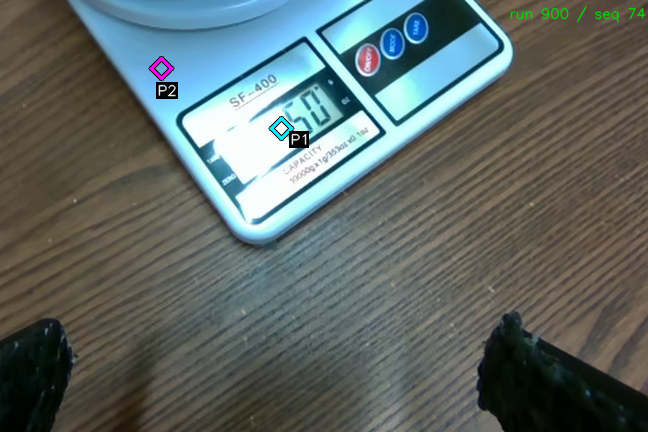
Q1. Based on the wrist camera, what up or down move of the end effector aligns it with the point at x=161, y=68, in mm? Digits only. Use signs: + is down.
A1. -37

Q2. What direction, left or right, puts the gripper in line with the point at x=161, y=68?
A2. left

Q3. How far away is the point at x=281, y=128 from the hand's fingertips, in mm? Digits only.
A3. 102

